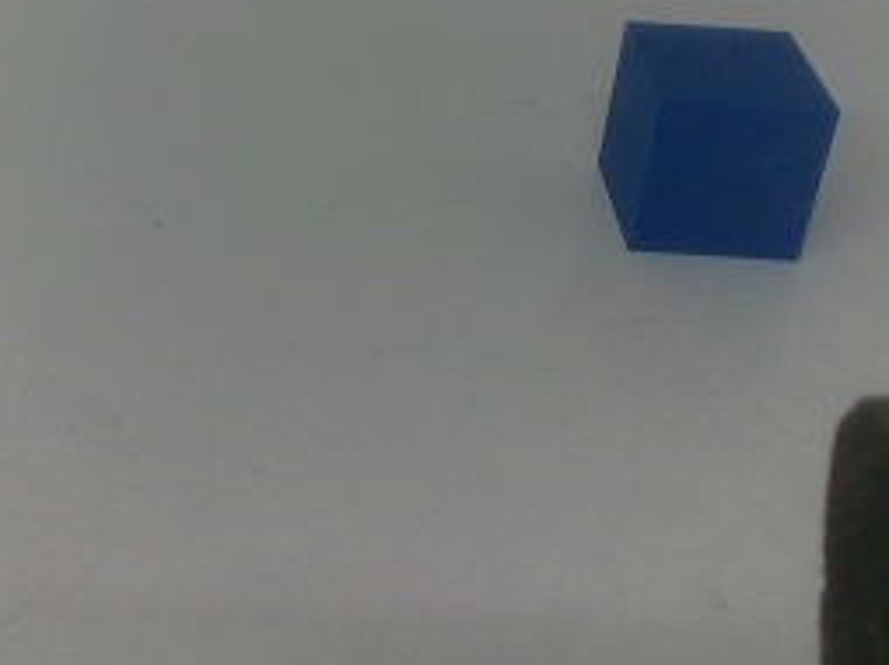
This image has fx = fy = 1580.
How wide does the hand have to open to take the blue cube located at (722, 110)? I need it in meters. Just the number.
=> 0.064
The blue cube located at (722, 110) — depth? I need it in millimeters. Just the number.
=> 437
